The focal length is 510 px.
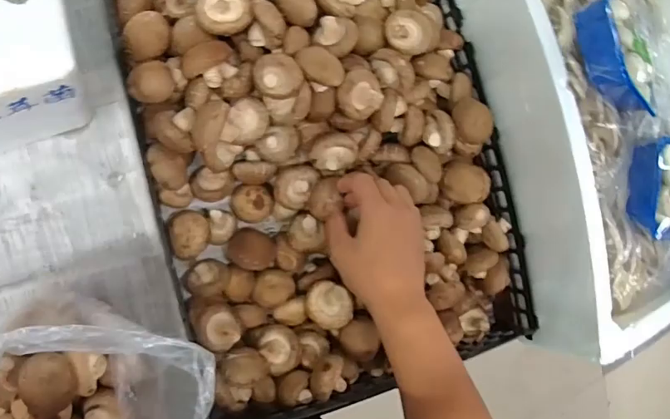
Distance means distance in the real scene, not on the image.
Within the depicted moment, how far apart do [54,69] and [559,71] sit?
0.47m

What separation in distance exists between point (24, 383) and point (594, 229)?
55.0 cm

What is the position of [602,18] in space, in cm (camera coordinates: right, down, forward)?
(34.0, -24.6, 54.5)

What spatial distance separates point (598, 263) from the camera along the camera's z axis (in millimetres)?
499

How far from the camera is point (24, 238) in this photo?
458mm

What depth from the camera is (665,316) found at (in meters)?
0.57

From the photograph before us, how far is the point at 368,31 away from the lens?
531mm

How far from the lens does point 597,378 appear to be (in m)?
1.85

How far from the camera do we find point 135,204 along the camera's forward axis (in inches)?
20.11

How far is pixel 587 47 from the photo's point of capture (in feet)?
1.76

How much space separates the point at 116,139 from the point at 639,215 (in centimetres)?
61.9

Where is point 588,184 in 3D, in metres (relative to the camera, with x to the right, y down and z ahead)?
(0.270, -0.037, 0.498)

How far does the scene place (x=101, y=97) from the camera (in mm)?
495

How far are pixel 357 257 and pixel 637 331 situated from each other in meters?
0.37

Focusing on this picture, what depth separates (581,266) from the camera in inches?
20.24

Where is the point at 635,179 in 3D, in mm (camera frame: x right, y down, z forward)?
(377, -55, 560)

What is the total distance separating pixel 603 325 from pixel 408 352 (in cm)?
24.9
